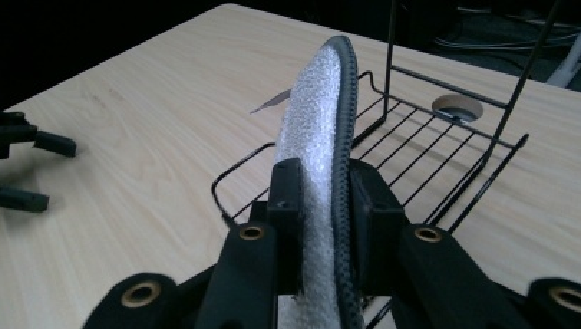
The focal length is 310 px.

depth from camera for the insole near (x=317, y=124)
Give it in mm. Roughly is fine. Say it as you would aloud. One hundred twelve millimetres.
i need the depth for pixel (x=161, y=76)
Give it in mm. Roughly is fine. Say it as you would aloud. Four hundred eighty-two millimetres.
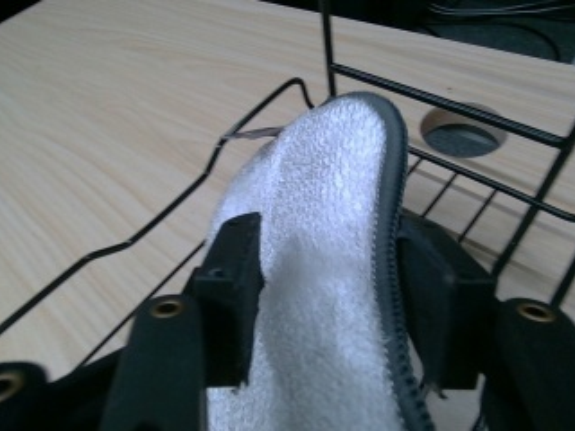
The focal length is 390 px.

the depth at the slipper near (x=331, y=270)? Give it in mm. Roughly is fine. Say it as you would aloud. Eighty-eight millimetres.
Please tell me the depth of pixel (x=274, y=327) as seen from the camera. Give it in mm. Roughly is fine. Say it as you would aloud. Ninety-one millimetres.
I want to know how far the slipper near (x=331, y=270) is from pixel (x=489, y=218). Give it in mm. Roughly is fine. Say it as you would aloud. One hundred thirty-nine millimetres.
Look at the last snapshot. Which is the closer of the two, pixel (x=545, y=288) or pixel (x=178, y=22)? Pixel (x=545, y=288).
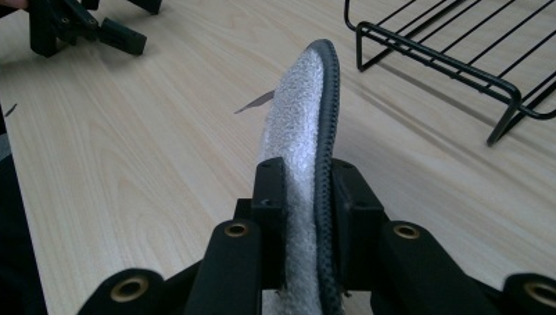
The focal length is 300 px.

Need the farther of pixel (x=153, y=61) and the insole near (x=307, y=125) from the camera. Pixel (x=153, y=61).
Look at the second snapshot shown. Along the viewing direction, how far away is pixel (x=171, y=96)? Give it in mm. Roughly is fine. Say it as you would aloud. Three hundred ten millimetres.
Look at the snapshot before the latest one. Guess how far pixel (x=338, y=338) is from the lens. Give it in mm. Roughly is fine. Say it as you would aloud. Eighty-one millimetres.
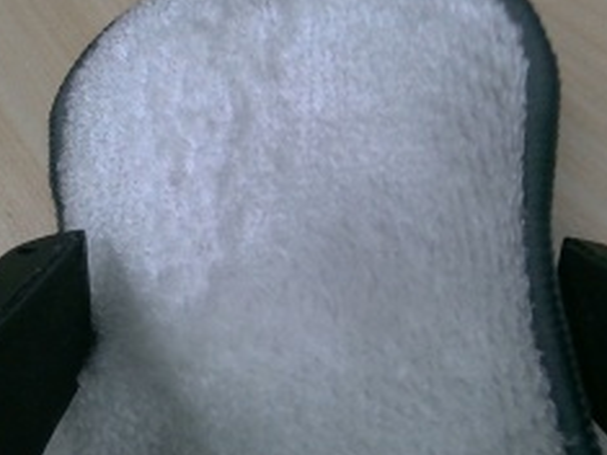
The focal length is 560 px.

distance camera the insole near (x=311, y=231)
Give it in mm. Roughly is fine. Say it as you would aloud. Ninety-one millimetres.
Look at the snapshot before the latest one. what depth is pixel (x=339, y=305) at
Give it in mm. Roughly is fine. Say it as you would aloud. Seventy-six millimetres.
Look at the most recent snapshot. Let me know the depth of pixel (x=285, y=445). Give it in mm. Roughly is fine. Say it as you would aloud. Eighty millimetres.
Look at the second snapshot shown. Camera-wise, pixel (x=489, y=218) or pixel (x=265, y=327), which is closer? Pixel (x=265, y=327).
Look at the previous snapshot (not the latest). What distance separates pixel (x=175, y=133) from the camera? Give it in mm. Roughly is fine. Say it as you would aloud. Two hundred forty-one millimetres.
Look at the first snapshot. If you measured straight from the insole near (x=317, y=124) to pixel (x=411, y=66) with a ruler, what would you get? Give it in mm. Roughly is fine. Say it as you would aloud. Three hundred twenty-eight millimetres.
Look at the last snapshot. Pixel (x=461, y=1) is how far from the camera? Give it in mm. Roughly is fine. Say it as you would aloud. Ninety-nine millimetres.
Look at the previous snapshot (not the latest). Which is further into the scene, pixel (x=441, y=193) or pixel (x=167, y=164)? Pixel (x=167, y=164).
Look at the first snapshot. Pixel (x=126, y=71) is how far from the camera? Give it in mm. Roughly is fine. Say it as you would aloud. Five hundred twenty millimetres.
